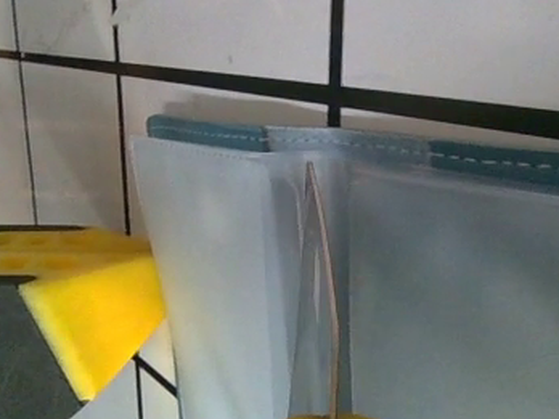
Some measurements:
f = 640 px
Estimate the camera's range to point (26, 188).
About 29.7 cm
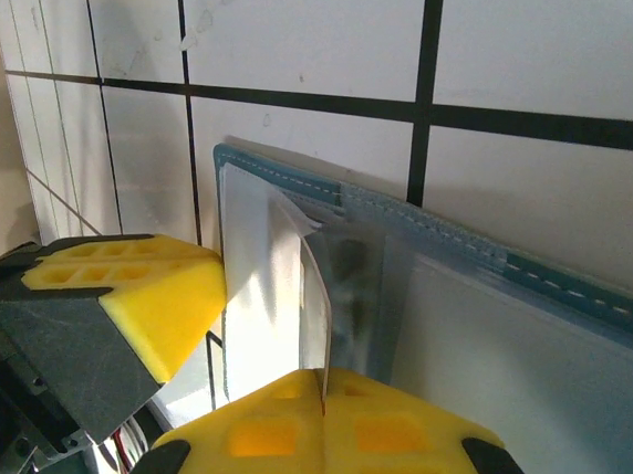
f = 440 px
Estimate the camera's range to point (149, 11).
About 16.1 cm
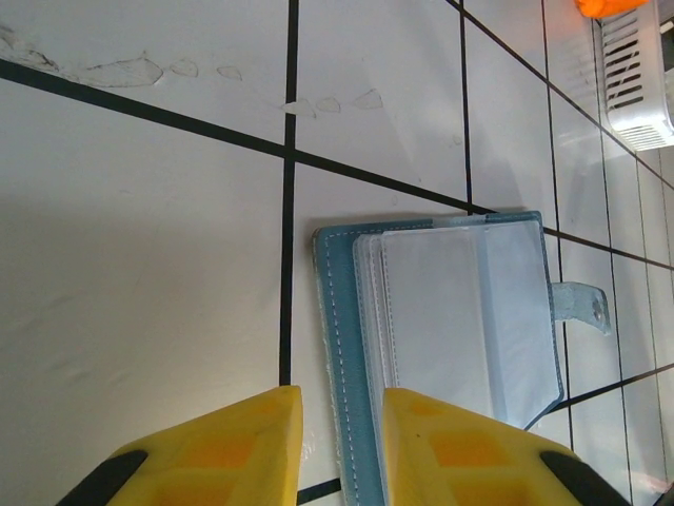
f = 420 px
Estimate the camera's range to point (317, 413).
About 12.4 cm
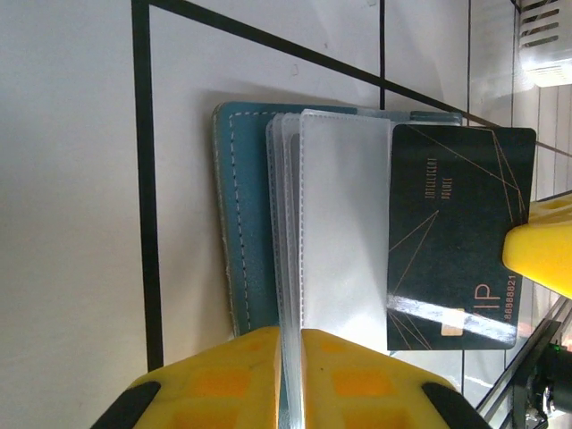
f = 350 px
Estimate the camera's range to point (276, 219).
About 9.3 cm
